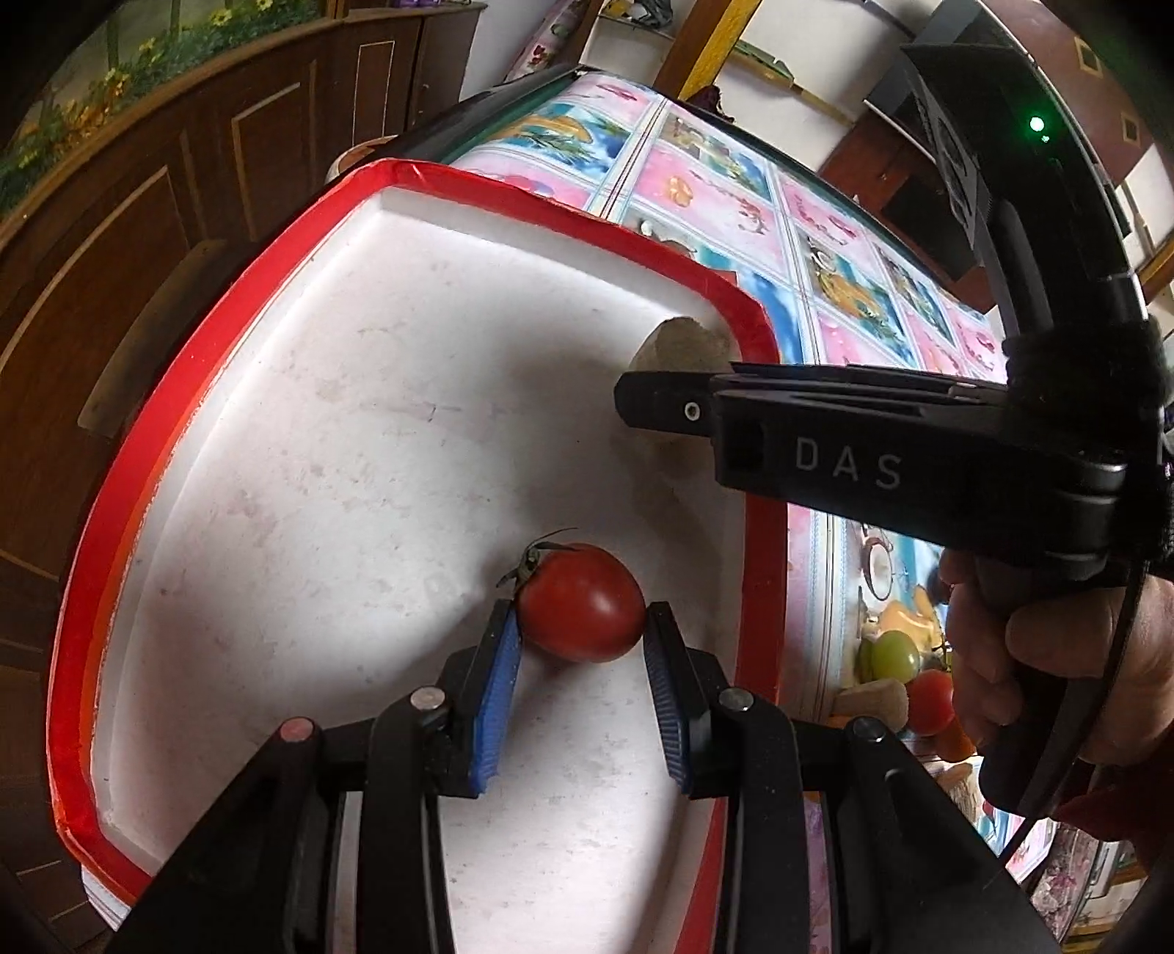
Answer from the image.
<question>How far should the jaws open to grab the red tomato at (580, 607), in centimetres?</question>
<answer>About 3.1 centimetres.</answer>
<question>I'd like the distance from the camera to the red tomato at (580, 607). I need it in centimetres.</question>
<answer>About 10.4 centimetres.</answer>
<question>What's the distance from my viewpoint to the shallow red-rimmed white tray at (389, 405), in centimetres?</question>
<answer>About 13.9 centimetres.</answer>
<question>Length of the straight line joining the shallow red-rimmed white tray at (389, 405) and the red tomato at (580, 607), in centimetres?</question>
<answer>About 9.3 centimetres.</answer>
